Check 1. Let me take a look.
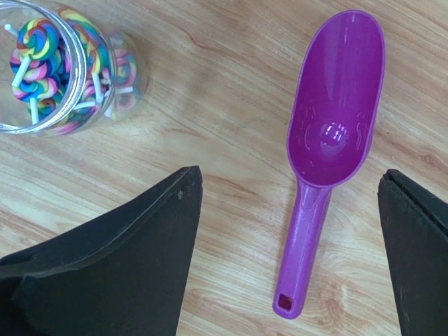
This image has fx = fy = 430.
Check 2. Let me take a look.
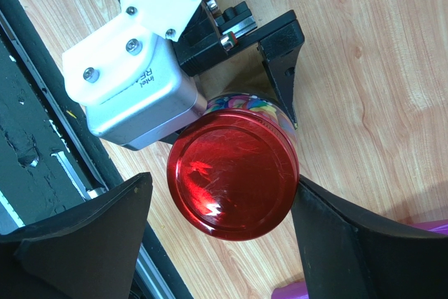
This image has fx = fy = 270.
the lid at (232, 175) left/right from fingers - 0.8 cm to the right
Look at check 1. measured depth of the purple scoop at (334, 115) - 31.8 cm
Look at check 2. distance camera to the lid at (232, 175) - 13.0 cm
